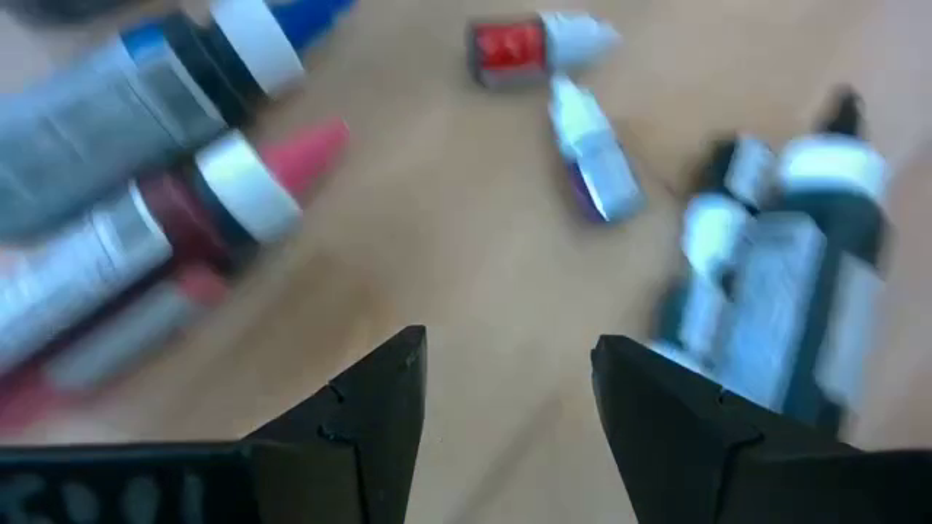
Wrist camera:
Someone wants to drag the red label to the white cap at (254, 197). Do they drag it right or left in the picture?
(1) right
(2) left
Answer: 2
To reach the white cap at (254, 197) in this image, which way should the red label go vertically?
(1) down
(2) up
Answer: 1
